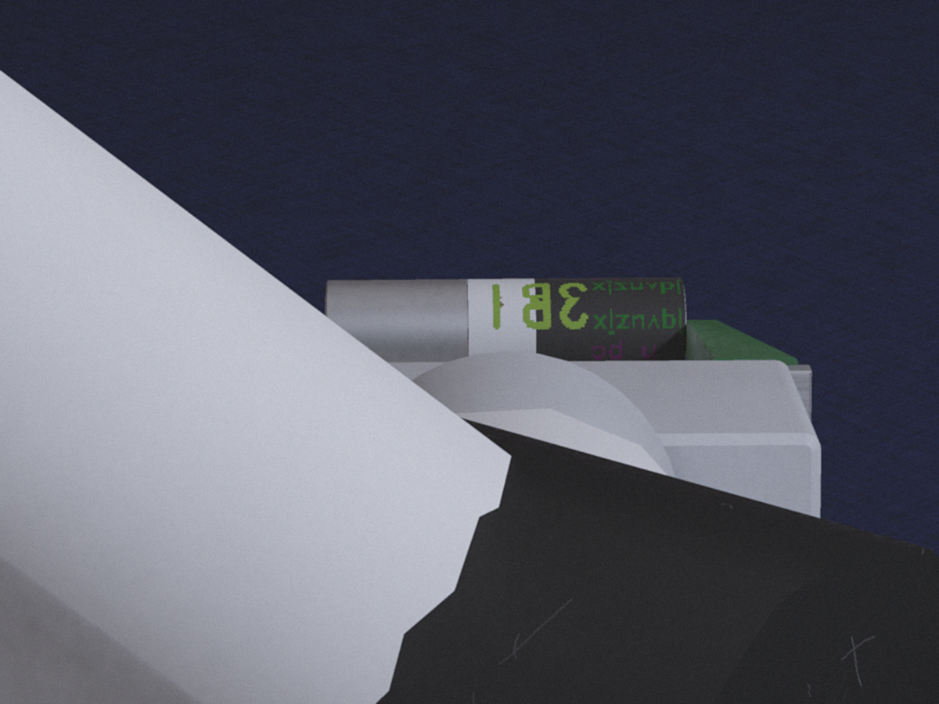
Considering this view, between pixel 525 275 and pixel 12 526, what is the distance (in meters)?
2.282

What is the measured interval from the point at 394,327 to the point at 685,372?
10.7 cm

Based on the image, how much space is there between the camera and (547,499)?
0.435 metres

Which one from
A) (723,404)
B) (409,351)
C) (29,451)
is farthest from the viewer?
(409,351)

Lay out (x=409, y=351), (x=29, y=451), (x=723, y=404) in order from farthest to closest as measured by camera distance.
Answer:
(x=409, y=351) → (x=723, y=404) → (x=29, y=451)

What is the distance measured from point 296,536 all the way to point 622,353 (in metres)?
0.311

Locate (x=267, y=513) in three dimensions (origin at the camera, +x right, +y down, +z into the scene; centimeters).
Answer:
(-2.3, 1.8, 42.0)

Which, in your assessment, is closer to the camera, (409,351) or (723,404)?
(723,404)

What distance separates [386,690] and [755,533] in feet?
0.149

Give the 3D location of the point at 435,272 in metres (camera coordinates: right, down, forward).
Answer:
(-0.025, -0.057, 2.706)

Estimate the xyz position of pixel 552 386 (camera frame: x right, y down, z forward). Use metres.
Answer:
(0.012, 0.005, 0.555)

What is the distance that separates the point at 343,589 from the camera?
421mm

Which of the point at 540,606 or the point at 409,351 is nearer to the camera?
the point at 540,606

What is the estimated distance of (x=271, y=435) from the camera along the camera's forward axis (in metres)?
0.422

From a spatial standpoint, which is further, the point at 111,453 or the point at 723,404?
the point at 723,404

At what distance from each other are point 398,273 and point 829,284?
310mm

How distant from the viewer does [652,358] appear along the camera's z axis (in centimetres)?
72.7

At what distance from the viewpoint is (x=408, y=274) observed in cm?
270.5

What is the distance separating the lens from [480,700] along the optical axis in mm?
415

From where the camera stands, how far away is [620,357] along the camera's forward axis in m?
0.727

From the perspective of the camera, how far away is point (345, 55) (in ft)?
10.361

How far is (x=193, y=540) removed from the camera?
417 mm

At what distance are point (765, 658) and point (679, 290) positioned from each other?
323 millimetres
